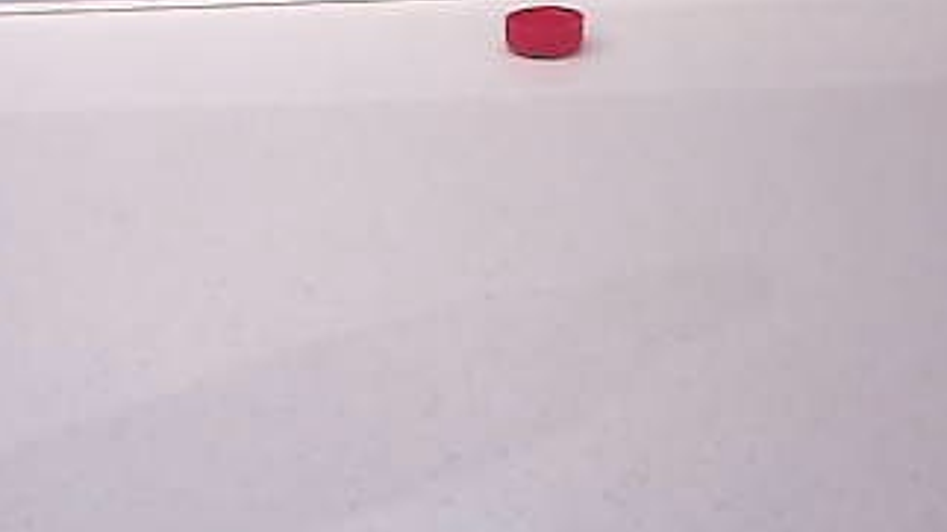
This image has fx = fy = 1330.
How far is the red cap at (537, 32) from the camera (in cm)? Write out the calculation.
Real size ~ 3.2 cm
Edges: (507, 32), (583, 32)
Size in the image = 583 - 507 = 76 px
Depth = focal length * real size / size in the image = 1330 * 3.2 / 76 = 56.0 cm
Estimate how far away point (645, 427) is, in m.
0.321
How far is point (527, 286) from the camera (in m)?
0.386
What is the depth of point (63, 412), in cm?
33.9
